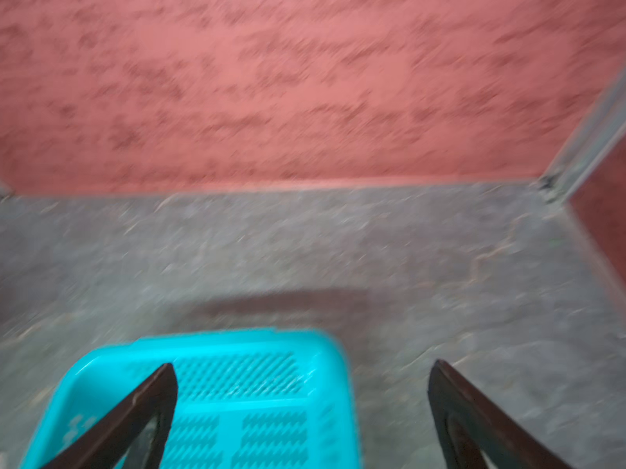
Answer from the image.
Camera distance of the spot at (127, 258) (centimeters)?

44.4

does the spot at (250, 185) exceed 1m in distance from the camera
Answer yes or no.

no

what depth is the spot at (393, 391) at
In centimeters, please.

30.1

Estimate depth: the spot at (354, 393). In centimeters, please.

30.4

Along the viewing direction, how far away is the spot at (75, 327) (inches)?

14.9

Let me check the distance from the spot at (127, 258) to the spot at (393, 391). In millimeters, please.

456

